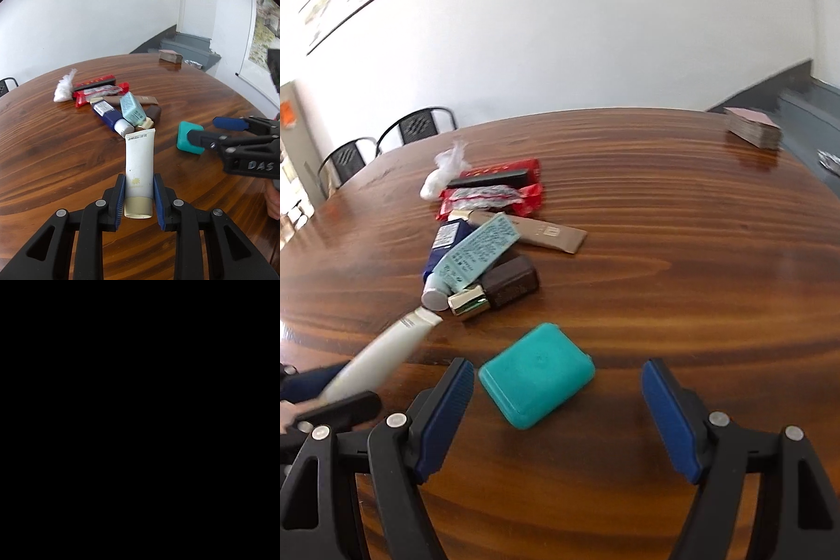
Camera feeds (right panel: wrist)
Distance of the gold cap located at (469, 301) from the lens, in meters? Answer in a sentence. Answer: Looking through the camera, the gold cap located at (469, 301) is about 0.172 m away.
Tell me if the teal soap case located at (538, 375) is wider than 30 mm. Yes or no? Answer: Yes.
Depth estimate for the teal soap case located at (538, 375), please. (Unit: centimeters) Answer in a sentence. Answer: In this image, the depth of the teal soap case located at (538, 375) is roughly 13.2 cm.
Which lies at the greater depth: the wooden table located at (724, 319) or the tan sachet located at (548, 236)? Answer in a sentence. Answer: Ranking the wooden table located at (724, 319) and the tan sachet located at (548, 236) by depth, the farther comes out as the tan sachet.
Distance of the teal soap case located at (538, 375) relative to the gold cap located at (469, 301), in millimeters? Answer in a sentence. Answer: The direct distance between the gold cap located at (469, 301) and the teal soap case located at (538, 375) works out to 69 mm.
